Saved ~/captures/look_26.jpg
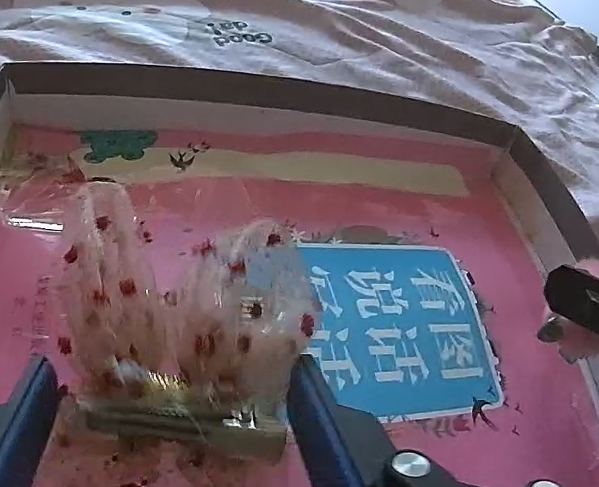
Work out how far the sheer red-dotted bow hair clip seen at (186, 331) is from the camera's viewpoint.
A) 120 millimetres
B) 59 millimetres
A) 120 millimetres

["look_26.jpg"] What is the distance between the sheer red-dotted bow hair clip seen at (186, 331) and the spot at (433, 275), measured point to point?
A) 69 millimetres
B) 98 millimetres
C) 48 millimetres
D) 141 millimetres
D) 141 millimetres

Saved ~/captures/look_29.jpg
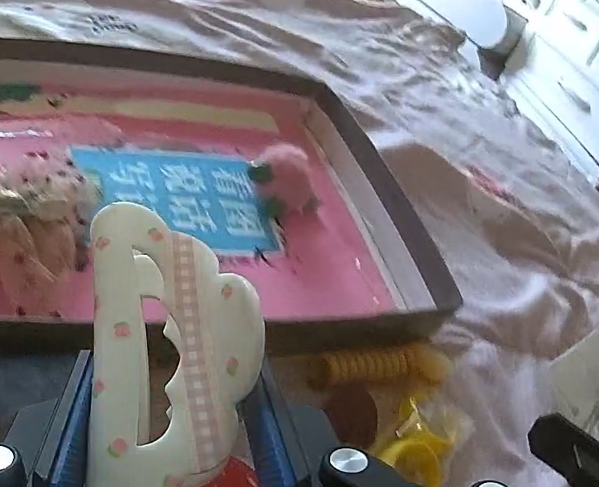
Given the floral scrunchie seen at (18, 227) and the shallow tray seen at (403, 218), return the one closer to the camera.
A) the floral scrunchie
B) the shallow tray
A) the floral scrunchie

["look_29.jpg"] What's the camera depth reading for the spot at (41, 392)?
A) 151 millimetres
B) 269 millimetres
A) 151 millimetres

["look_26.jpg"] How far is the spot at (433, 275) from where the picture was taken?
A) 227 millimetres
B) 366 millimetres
A) 227 millimetres

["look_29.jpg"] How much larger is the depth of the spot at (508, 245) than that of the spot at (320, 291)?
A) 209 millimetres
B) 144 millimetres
B) 144 millimetres

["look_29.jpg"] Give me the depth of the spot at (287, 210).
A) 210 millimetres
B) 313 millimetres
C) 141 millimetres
B) 313 millimetres

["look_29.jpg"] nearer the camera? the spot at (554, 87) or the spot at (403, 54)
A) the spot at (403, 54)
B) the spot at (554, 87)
A) the spot at (403, 54)

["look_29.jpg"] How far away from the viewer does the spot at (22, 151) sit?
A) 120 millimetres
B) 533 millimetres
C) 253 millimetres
C) 253 millimetres

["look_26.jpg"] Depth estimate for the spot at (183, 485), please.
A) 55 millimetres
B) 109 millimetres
B) 109 millimetres

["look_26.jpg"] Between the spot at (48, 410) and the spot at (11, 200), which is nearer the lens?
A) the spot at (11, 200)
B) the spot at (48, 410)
B) the spot at (48, 410)

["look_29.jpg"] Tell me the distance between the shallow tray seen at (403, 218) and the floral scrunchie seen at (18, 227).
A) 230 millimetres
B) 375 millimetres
A) 230 millimetres

